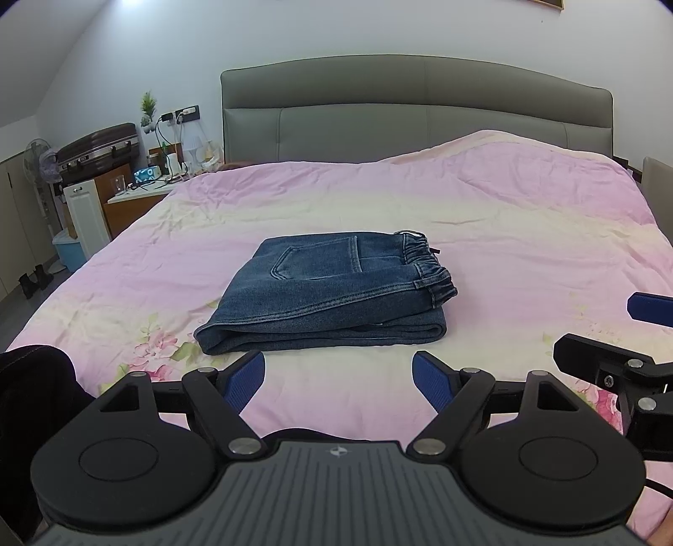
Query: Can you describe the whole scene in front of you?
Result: I'm facing a bed in a bedroom, with a pastel floral cover and a padded headboard against a pale wall. A folded piece of denim clothing lies on the bed in front of my gripper. On the left there are a dark case, a small green plant, a fan and some clutter on a cabinet.
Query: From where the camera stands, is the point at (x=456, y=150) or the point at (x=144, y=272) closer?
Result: The point at (x=144, y=272), by the look of it.
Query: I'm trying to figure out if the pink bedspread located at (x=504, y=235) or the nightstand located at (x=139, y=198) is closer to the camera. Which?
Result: The pink bedspread is closer to the camera.
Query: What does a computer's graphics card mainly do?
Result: Renders images for display
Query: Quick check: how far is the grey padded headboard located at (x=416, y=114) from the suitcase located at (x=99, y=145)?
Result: Around 163.0 centimeters, point to point.
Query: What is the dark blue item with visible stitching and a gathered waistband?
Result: Folded denim jeans
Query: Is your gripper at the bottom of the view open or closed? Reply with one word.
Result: Open
